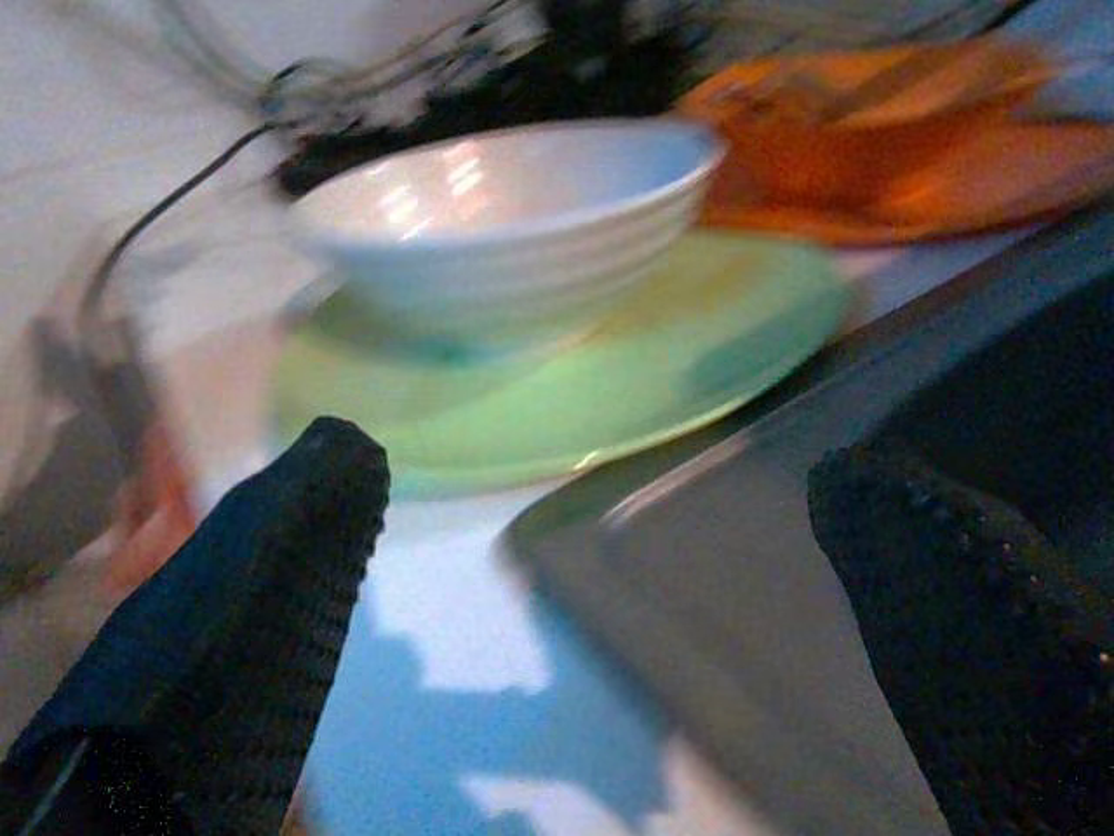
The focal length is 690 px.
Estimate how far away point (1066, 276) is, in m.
0.28
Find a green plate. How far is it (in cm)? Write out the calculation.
Position in the image: (733, 309)
Edge pixels: (273, 413), (841, 318)
Span in the image = sqrt((841 - 273)^2 + (413 - 318)^2) = 576 px
Real span: about 20.9 cm
Distance from the camera = focal length * real span / span in the image = 690 * 20.9 / 576 = 25.0 cm
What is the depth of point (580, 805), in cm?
13.5
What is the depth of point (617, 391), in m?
0.24
